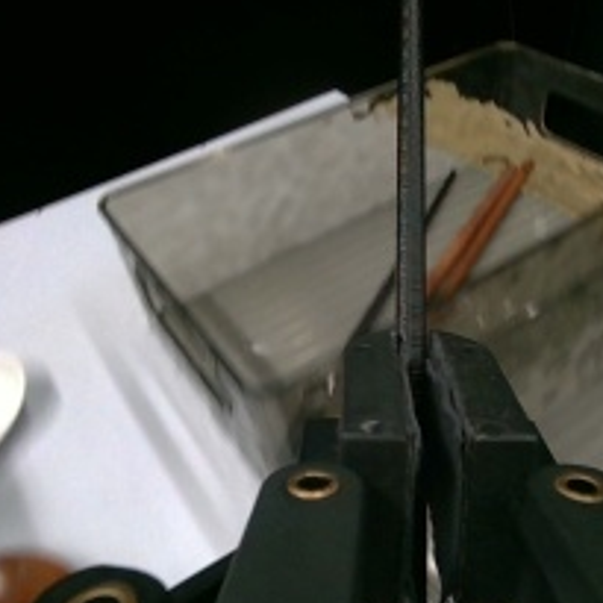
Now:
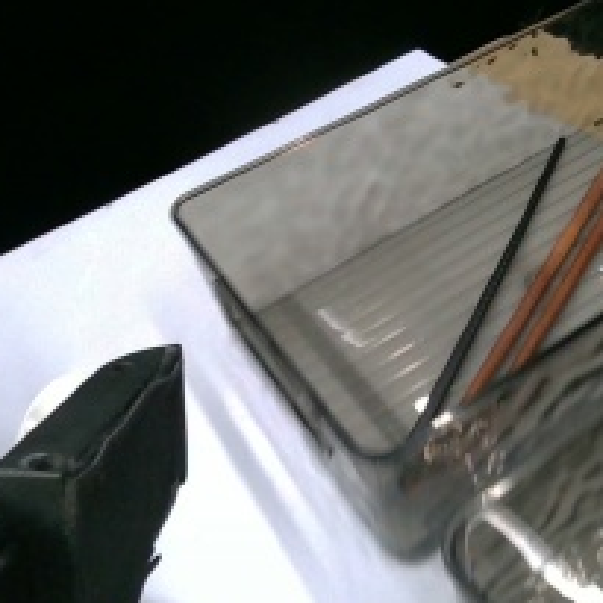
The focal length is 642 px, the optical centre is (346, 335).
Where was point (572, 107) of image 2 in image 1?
[463, 144]
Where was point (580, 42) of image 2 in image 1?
[467, 89]
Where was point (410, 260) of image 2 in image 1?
[316, 266]
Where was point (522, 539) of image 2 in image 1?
hidden
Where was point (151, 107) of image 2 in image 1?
[85, 133]
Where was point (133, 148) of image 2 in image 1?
[65, 171]
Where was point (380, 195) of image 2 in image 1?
[291, 208]
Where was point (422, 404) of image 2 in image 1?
hidden
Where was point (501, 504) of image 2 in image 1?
hidden
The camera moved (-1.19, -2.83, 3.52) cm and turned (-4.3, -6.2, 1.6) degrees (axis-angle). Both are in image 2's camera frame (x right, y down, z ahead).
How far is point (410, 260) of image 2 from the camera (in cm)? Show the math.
In image 1: (316, 266)
Lens distortion: small
Without the rotation = (316, 266) rotated by (4.3, 6.2, -1.6) degrees = (383, 217)
Shift in y = 217 - 260 = -43 px
Pixels from centre = 217 - 335 = -118 px
Depth = (focal length * move down - pixels from centre * move ahead) / shift = (642 * (-2.83) - (-118) * 3.52) / (-43) = (-1816.86 - (-415.36)) / (-43) = -1401.5 / (-43) = 32.6 cm
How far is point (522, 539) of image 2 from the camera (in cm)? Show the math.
In image 1: hidden, so can't triangulate
Estimated depth: about 18.5 cm
